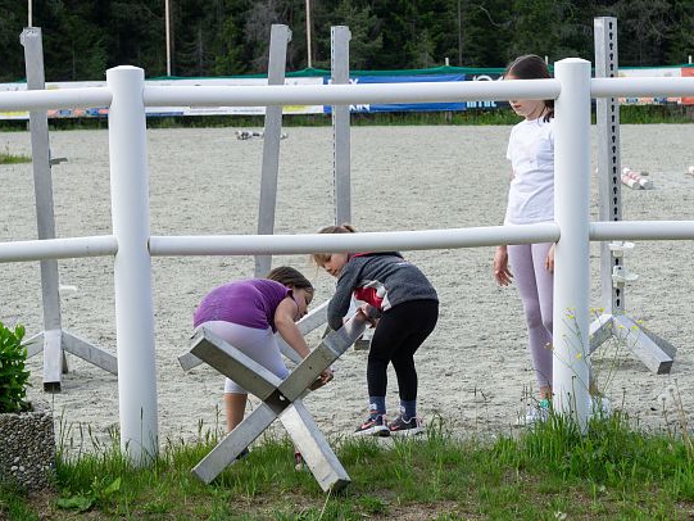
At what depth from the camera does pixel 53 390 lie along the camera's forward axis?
11.1 metres

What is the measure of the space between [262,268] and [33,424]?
507cm

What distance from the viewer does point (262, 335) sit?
8419 mm

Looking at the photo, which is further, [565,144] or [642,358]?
[642,358]

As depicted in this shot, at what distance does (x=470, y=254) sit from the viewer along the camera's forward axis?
1844 centimetres

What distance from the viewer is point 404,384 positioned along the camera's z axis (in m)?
9.09

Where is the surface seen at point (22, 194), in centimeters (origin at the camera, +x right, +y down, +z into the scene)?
(-399, -81, 2854)

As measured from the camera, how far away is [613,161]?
11.0m

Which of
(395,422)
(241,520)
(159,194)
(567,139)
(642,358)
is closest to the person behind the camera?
(241,520)

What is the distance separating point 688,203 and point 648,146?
16.0 meters

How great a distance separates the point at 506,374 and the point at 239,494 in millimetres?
4420

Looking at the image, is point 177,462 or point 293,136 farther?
point 293,136

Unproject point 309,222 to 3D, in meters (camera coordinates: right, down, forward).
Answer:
(-0.36, -0.37, 22.64)

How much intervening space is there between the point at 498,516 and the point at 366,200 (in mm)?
19409

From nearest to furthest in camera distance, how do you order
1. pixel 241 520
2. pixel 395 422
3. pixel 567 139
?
pixel 241 520 < pixel 567 139 < pixel 395 422

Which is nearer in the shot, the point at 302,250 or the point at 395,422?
the point at 302,250

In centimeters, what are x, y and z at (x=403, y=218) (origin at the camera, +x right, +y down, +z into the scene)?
(56, -42, 2314)

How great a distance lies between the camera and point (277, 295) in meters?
8.67

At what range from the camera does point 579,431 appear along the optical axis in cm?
764

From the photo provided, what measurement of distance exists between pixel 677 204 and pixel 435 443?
1753cm

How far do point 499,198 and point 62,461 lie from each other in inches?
731

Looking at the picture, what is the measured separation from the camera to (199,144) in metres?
46.6

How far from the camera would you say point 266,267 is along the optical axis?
39.1 ft
